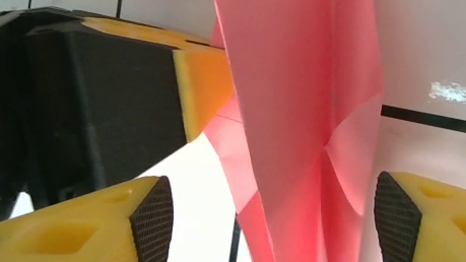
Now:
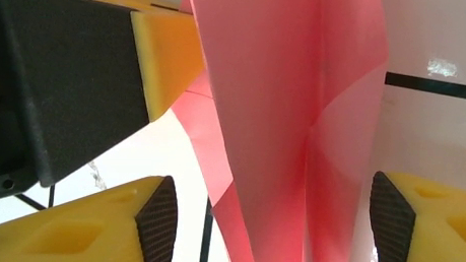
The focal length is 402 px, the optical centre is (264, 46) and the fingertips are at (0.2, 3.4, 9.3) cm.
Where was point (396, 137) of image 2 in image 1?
[401, 165]
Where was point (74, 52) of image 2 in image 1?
[126, 88]
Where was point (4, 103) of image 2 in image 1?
[69, 127]
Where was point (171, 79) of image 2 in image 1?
[204, 106]
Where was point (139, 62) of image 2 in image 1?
[179, 92]
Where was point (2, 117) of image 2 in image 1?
[67, 139]
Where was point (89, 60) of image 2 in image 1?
[138, 95]
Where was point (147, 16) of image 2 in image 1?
[186, 53]
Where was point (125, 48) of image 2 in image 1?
[167, 80]
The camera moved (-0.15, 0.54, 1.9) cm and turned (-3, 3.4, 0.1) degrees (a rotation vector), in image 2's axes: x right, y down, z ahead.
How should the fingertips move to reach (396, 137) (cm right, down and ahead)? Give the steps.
Match in image 1: (401, 165)
Lens distortion: small
With the camera's turn undone = (401, 165) rotated by (3, -3.4, -0.1) degrees = (373, 140)
Shift in x = 373 − 396 = -23 px
Pixels from centre = 373 − 264 = 109 px
Depth = (focal length × move right − pixels from centre × move ahead) / shift = (402 × (-0.15) − 109 × 1.9) / (-23) = (-60.3 − 207.1) / (-23) = -267.4 / (-23) = 11.6 cm
Right of the camera = (x − centre x) × depth / focal length = (396 − 264) × 11.6 / 402 = 3.8 cm
Down from the camera = (y − centre y) × depth / focal length = (137 − 46) × 11.6 / 402 = 2.6 cm
Offset = (right, down, depth) − fingertips = (3.8, 2.6, 11.6) − (0.2, 3.4, 9.3) = (3.6, -0.8, 2.3) cm
Would the fingertips close on that exact spot? no
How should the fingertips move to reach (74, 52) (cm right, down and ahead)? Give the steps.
Match in image 1: (126, 88)
Lens distortion: small
With the camera's turn undone = (126, 88) rotated by (3, -3.4, -0.1) degrees = (99, 68)
Shift in x = 99 − 74 = 25 px
Pixels from centre = 99 − 264 = -165 px
Depth = (focal length × move right − pixels from centre × move ahead) / shift = (402 × (-0.15) − (-165) × 1.9) / 25 = (-60.3 − (-313.5)) / 25 = 253.2 / 25 = 10.1 cm
Right of the camera = (x − centre x) × depth / focal length = (74 − 264) × 10.1 / 402 = -4.8 cm
Down from the camera = (y − centre y) × depth / focal length = (52 − 46) × 10.1 / 402 = 0.2 cm
Offset = (right, down, depth) − fingertips = (-4.8, 0.2, 10.1) − (0.2, 3.4, 9.3) = (-5.0, -3.2, 0.8) cm
Would the fingertips close on that exact spot? no
